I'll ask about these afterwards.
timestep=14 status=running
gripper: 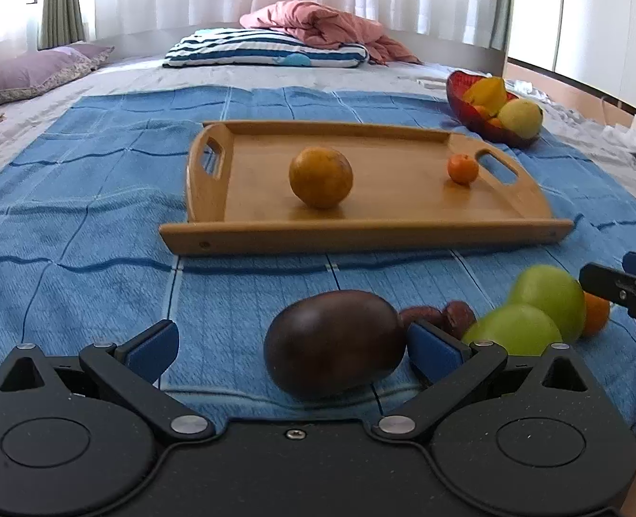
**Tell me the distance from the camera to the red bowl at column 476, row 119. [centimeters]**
55.8

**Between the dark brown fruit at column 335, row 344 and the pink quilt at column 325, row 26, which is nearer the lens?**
dark brown fruit

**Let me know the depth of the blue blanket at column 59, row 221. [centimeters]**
26.5

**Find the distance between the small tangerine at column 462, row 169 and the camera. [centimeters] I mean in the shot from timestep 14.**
36.0

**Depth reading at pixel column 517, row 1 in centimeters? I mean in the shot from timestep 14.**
124.1

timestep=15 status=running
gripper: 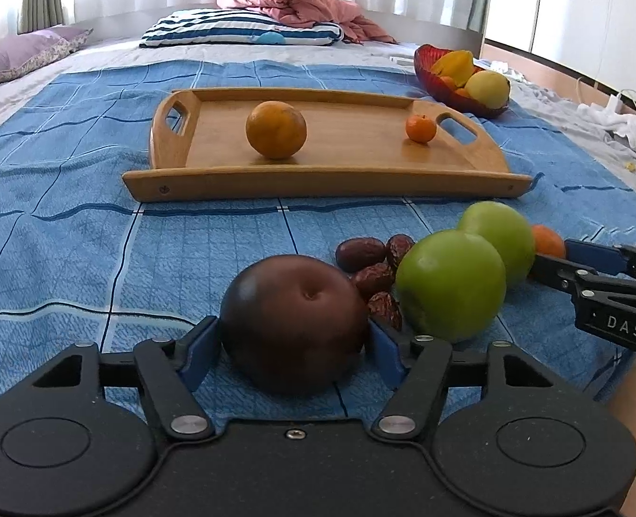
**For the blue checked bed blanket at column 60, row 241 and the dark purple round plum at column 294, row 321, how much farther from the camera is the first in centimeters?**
7.0

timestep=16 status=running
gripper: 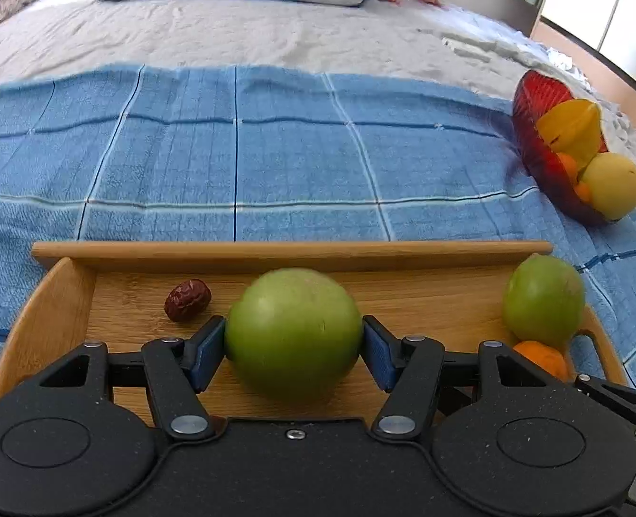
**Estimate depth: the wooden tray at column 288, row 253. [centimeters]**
20.0

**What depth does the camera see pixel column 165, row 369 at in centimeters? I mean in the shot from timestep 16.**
8.1

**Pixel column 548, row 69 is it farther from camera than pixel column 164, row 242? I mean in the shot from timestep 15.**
Yes

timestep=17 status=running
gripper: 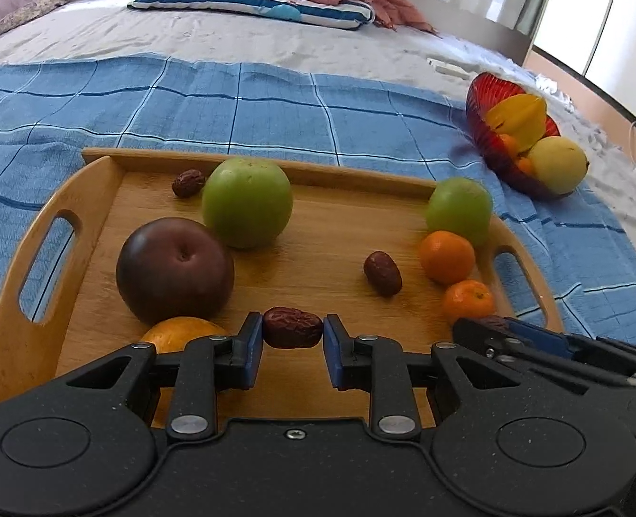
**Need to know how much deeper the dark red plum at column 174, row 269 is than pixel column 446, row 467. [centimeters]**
11.5

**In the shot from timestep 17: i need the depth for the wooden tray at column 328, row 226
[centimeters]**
27.0

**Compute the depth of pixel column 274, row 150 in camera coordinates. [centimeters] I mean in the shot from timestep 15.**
29.1

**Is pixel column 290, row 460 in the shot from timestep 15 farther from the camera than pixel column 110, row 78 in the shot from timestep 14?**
No

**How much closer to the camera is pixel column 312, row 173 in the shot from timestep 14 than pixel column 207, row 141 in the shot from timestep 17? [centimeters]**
4.3

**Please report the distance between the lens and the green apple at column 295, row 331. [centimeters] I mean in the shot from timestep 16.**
12.1

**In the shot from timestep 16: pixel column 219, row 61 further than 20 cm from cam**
Yes

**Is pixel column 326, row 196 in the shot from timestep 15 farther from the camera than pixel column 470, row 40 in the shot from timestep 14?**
No

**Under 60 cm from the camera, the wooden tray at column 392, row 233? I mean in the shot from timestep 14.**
Yes

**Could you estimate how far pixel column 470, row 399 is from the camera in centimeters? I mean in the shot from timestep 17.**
6.7

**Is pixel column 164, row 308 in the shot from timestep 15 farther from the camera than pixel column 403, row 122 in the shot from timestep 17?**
No

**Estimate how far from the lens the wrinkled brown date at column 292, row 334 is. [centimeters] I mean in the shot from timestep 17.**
14.6

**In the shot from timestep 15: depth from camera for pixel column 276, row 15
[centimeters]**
100.7

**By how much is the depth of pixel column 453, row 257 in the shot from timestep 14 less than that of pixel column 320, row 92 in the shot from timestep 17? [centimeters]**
17.1

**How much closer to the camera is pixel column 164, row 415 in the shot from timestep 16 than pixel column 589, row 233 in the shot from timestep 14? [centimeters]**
24.0

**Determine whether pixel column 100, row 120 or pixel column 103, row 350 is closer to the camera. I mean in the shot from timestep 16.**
pixel column 103, row 350

